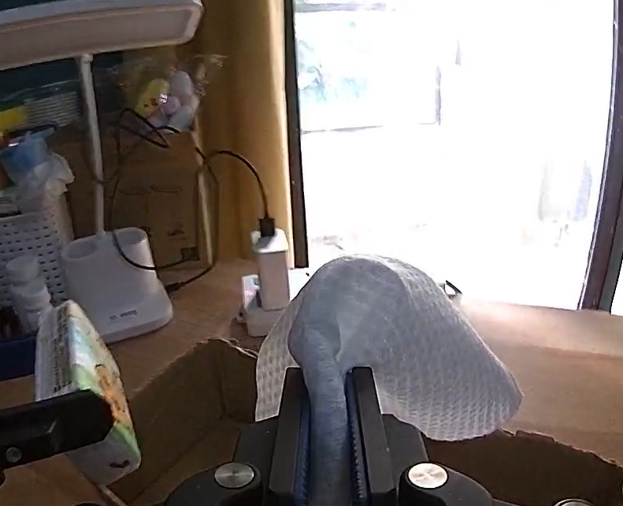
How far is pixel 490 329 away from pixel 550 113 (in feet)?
2.89

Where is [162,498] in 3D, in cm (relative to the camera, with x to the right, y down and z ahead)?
(-9.4, 15.3, 26.5)

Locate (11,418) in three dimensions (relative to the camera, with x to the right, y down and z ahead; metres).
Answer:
(-0.095, 0.052, 0.125)

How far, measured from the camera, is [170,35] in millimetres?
305

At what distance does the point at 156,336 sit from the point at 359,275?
35.7 centimetres

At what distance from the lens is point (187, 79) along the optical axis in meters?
0.51

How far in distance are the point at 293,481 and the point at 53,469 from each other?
298 mm

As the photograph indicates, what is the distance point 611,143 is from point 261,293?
1.01 metres

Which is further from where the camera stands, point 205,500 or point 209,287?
point 209,287

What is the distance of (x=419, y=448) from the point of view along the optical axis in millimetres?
91

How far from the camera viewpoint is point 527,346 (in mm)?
388

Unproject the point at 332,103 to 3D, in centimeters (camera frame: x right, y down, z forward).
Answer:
(5.2, -37.4, 117.9)

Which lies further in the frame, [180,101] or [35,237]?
[180,101]

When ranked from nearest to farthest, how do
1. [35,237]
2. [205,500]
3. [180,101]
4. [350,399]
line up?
[205,500], [350,399], [35,237], [180,101]

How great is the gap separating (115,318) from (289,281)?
179 millimetres

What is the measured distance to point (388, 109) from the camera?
1168mm

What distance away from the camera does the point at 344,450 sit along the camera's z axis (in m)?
0.10

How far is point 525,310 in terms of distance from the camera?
1.438 feet

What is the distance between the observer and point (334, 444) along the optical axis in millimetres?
100

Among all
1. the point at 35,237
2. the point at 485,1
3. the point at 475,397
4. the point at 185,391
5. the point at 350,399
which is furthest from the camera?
the point at 485,1

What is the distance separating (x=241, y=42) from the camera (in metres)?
0.54

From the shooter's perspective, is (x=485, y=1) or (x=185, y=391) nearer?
(x=185, y=391)
